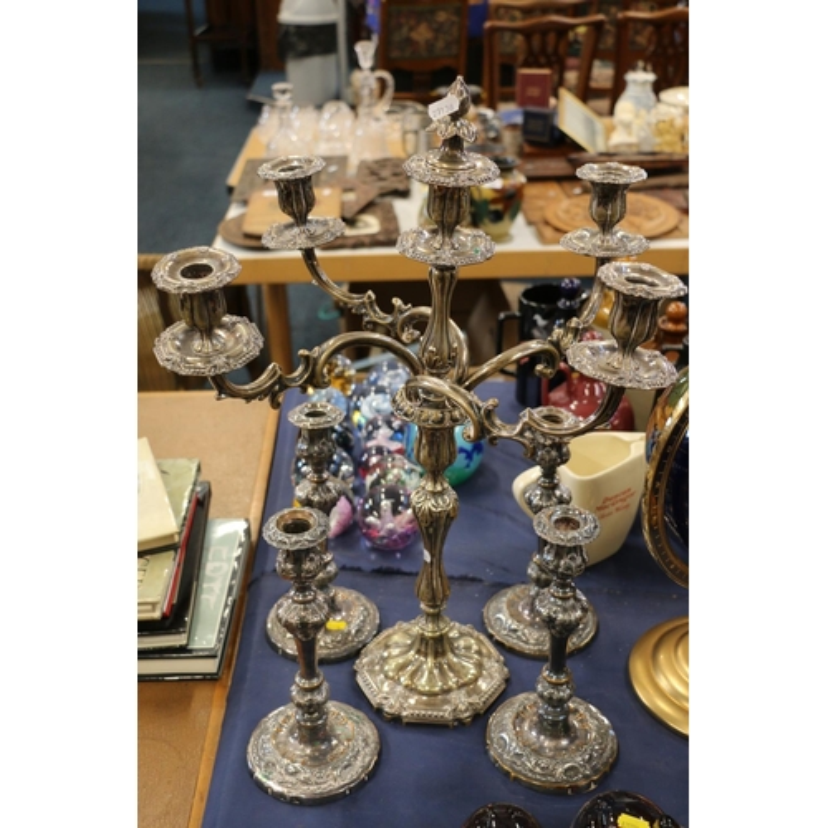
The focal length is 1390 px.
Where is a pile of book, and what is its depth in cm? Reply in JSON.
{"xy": [184, 570], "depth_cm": 150.7}
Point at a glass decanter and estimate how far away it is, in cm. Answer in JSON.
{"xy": [371, 106], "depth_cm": 289.5}
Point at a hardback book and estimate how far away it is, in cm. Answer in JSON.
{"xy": [186, 585], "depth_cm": 149.0}
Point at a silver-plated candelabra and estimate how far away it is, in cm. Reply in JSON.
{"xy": [436, 381], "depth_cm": 121.0}
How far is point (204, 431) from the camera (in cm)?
183.5
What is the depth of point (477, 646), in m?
1.456
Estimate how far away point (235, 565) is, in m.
1.554
